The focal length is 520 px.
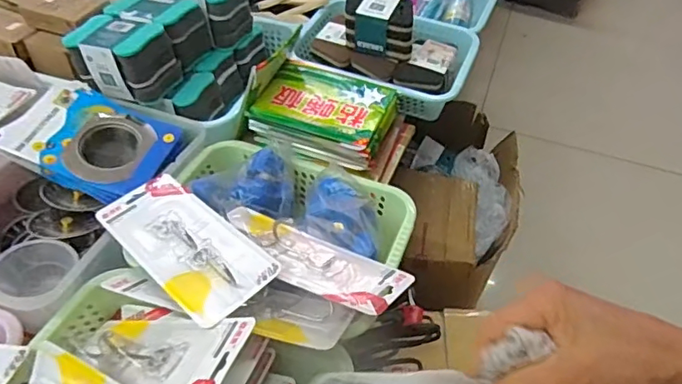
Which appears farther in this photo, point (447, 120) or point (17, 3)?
point (447, 120)

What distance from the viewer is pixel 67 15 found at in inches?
34.59

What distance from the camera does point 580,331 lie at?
28.0 cm

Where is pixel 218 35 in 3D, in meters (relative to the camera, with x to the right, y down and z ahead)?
(-0.196, -0.257, 0.875)

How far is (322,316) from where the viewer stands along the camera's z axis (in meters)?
0.542

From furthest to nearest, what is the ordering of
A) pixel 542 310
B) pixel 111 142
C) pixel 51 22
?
pixel 51 22
pixel 111 142
pixel 542 310

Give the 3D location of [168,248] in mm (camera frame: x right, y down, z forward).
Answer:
(-175, 57, 578)

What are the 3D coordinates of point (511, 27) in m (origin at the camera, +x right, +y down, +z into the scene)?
(0.722, -0.692, 2.096)

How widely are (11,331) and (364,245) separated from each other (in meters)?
0.362

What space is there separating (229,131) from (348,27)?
28.8 cm

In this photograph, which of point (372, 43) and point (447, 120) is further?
point (447, 120)

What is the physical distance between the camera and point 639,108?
179.7cm

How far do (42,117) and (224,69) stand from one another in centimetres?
26.3

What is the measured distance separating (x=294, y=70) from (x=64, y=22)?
37.2 centimetres

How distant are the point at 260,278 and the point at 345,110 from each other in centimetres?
33.0

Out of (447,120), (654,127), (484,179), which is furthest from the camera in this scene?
(654,127)

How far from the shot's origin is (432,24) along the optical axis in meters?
0.979

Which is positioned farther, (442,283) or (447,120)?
(447,120)

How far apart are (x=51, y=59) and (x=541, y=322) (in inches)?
34.78

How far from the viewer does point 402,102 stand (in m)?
0.890

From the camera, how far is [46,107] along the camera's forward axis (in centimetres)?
76.1

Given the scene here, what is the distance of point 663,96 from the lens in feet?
5.694

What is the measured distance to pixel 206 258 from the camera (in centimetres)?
55.7
